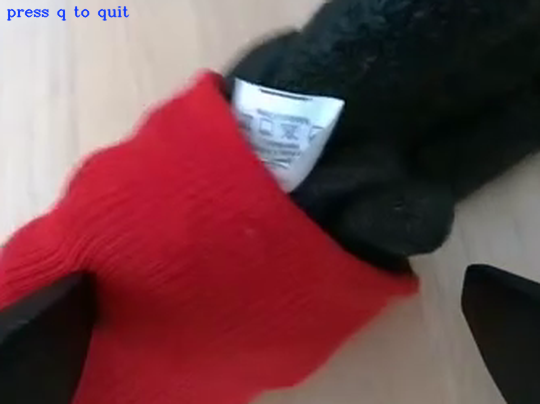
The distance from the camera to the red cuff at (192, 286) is 3.6 in.
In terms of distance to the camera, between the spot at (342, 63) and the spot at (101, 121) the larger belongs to the spot at (101, 121).
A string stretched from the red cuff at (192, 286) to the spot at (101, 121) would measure 3.3 in.
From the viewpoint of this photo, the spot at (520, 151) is 4.2 in away.
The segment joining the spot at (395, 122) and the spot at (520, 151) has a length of 1.3 in.
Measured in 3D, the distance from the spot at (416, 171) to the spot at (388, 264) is 0.7 in.
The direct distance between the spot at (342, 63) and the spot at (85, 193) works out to 2.0 in.
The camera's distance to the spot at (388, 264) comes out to 3.8 in.
